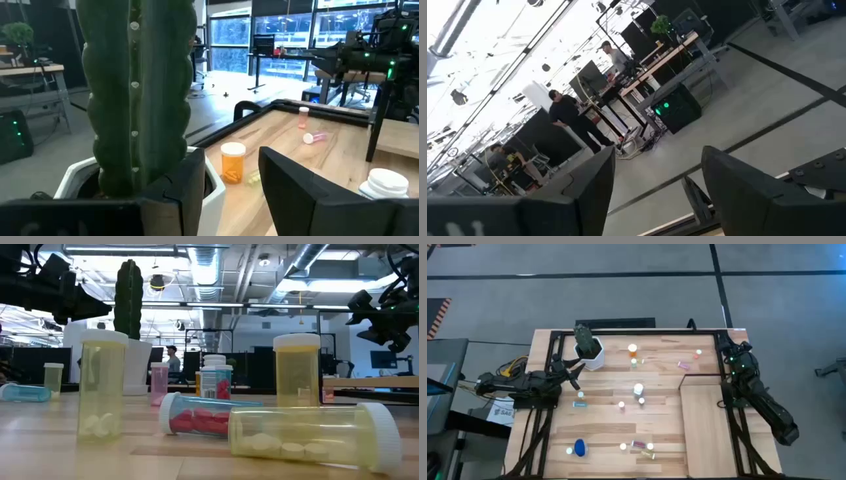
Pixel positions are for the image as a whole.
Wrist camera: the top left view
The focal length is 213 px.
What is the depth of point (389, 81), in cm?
39.7
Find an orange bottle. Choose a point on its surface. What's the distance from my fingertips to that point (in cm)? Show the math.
Where the fingertips would meet: pixel (231, 157), depth ≈ 11.0 cm
Orange bottle: pixel (233, 162), depth ≈ 37.7 cm
Forward = object depth − fingertip depth = 37.7 − 11.0 = 26.7 cm
Right of the fingertips ≈ 2.8 cm
Down from the fingertips ≈ 5.7 cm
Straight-line distance = √(forward² + right² + down²) = √(26.7² + 2.8² + 5.7²) = 27.4 cm
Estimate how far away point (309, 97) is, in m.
2.632
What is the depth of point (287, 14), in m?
3.885
